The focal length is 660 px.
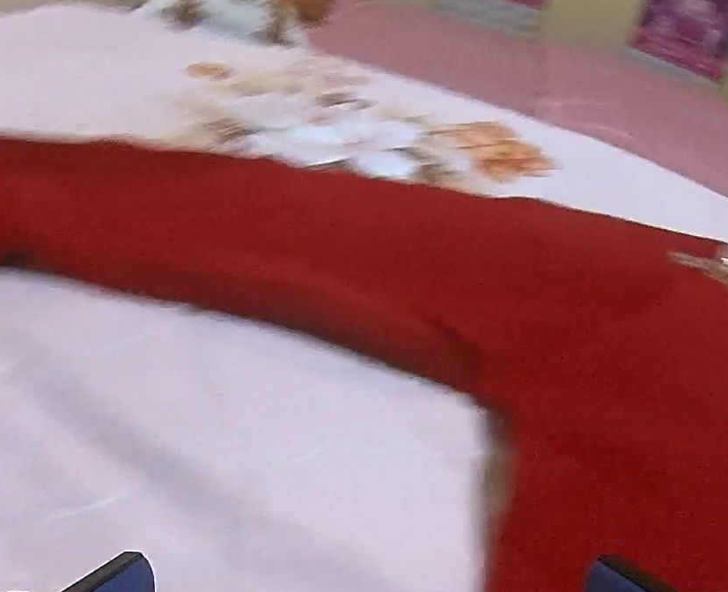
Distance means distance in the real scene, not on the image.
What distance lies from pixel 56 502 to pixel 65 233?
12.6 cm

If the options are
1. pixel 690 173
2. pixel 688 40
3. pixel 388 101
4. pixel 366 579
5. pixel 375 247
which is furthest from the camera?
pixel 688 40

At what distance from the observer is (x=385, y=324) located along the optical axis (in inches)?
9.80

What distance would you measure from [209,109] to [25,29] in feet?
0.777

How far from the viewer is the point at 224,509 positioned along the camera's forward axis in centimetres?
18.3

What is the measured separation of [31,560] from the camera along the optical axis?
6.17 inches

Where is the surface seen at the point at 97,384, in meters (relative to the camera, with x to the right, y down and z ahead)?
(-0.090, 0.028, 0.211)

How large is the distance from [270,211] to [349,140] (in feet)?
0.392

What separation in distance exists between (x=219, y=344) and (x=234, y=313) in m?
0.018

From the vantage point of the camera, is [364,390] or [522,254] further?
[522,254]

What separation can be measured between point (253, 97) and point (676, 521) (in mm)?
353

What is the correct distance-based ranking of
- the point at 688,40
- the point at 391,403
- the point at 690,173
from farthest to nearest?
the point at 688,40 > the point at 690,173 > the point at 391,403

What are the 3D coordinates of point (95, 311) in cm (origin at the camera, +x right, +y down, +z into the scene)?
(-10.1, 0.3, 23.8)

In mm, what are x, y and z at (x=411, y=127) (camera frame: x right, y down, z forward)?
(30, -111, 426)

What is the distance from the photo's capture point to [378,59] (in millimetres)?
1488

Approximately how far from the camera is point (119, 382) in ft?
0.697

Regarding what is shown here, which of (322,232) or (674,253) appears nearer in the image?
(322,232)

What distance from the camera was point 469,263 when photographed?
0.292 metres

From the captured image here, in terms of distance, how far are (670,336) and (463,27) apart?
186.7 centimetres

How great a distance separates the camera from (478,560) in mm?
178

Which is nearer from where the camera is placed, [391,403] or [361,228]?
[391,403]

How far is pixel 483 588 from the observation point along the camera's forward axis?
0.168 metres

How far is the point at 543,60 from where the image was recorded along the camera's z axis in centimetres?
172.2
